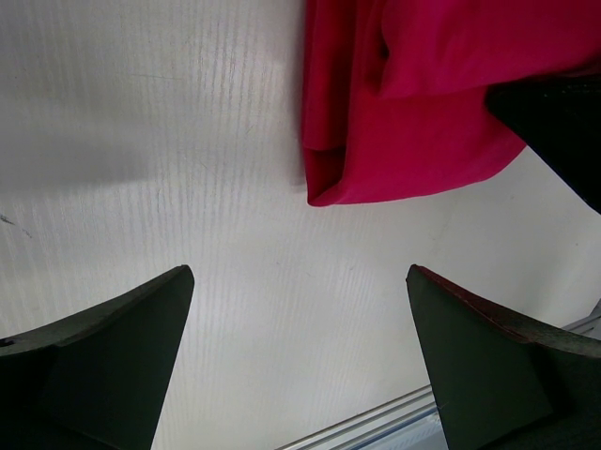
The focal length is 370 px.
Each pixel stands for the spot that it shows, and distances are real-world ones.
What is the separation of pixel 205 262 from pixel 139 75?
0.11 metres

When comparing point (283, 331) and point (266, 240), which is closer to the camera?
point (266, 240)

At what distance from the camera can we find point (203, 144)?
7.66 inches

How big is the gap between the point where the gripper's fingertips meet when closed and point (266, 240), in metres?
0.10

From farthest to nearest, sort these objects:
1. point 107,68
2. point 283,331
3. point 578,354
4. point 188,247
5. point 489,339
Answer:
point 283,331, point 188,247, point 107,68, point 489,339, point 578,354

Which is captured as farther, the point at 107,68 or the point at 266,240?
the point at 266,240

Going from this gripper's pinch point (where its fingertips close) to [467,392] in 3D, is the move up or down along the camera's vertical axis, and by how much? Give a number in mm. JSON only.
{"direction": "down", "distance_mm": 26}

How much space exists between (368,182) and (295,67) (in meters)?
0.07

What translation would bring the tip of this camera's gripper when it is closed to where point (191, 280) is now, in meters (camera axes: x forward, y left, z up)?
(0.002, 0.041, -0.004)

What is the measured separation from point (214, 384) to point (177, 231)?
0.14 meters

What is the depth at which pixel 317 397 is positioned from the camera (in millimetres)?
362

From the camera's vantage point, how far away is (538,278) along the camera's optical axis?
1.558 feet

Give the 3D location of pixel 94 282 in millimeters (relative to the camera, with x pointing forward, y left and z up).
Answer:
(208, 112, -30)

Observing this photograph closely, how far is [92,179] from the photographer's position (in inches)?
7.13

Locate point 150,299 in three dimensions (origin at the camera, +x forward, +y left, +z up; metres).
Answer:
(0.112, 0.043, -0.021)

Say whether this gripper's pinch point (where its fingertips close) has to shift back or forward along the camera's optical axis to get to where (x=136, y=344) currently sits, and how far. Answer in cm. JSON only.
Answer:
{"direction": "back", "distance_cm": 4.7}

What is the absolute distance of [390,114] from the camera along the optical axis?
178mm

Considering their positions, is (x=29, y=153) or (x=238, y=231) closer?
(x=29, y=153)

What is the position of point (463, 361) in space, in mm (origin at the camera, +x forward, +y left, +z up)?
(99, -45, -35)

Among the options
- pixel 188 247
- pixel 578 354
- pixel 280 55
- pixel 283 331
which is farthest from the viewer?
pixel 283 331

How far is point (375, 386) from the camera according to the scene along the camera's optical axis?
0.40 metres

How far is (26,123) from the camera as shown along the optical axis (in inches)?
6.28

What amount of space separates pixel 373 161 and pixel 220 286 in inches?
5.01

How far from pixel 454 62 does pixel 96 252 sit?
196 millimetres

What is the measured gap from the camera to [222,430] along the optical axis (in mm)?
325

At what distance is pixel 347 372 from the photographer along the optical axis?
0.36 m

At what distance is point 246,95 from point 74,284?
13.8cm
